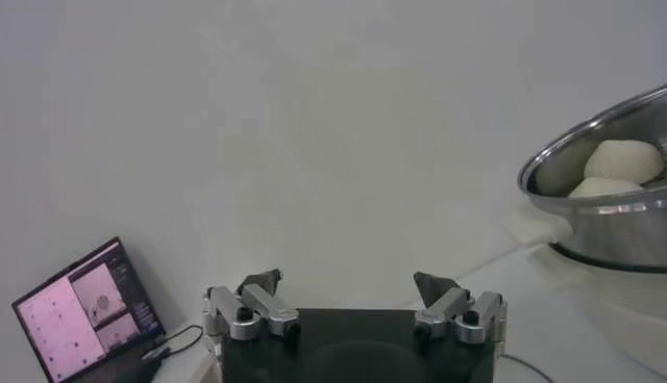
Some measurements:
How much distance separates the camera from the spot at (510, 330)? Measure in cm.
52.0 centimeters
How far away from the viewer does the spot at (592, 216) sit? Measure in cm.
29.6 centimeters
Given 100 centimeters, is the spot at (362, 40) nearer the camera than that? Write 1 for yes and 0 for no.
1
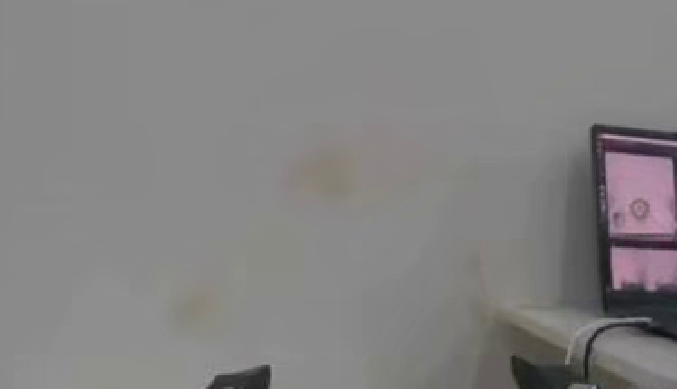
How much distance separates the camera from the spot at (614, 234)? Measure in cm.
77.4 centimeters
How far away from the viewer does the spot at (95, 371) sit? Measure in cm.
71.7 centimeters
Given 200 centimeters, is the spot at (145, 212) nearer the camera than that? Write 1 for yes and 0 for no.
1
